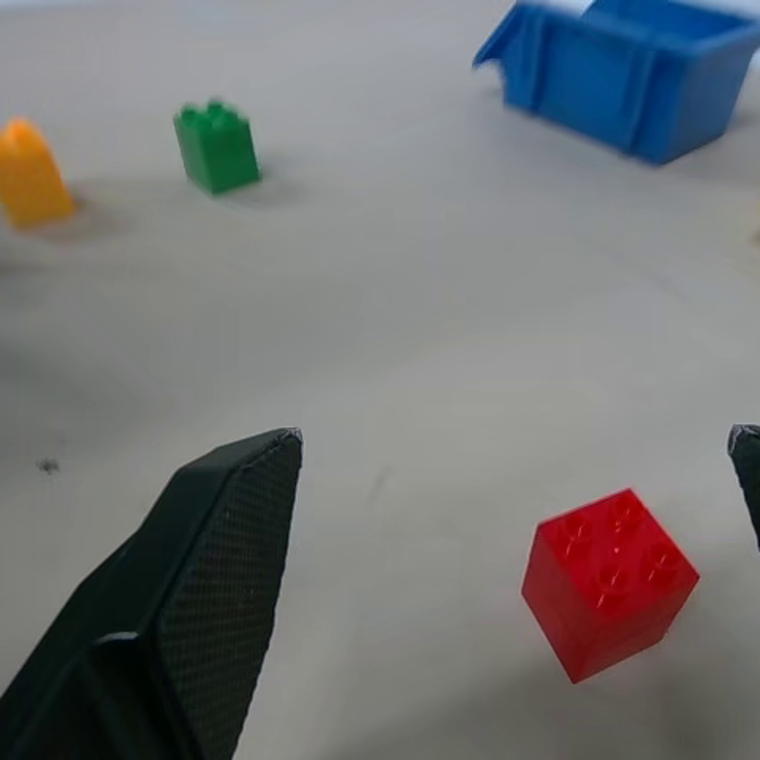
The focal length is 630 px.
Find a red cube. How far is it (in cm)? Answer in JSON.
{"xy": [608, 585], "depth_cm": 15.0}
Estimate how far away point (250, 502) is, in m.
0.08
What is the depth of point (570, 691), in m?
0.16
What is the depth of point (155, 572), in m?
0.06
